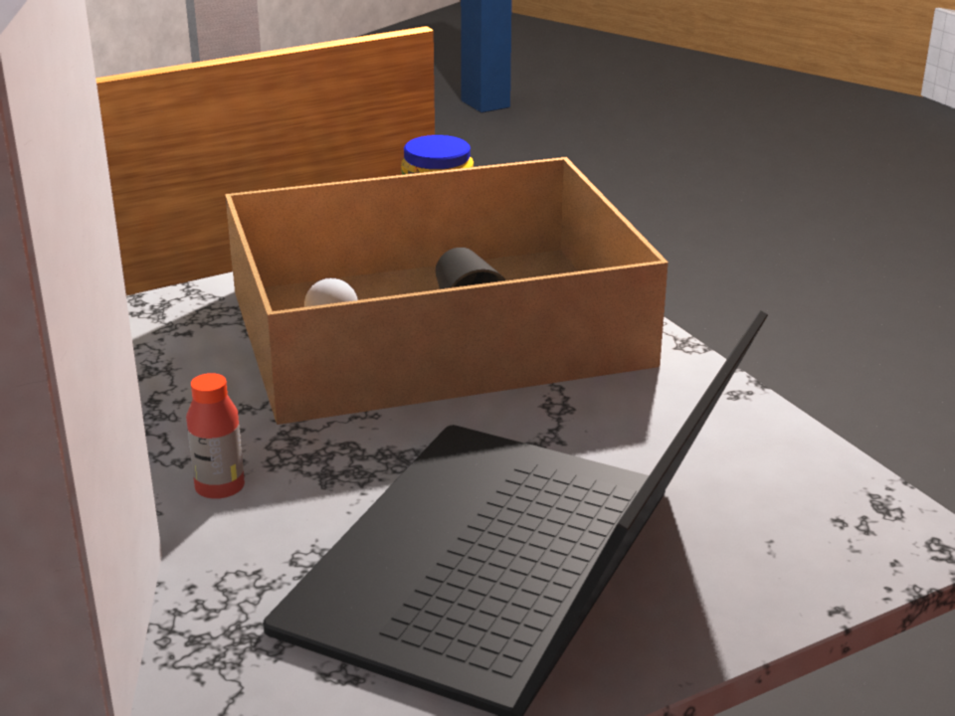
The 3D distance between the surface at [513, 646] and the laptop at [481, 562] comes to 4 in.
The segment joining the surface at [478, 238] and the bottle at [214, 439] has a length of 21 in.
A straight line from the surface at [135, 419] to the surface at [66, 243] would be 10 in long.
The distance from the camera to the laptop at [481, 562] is 44 in.
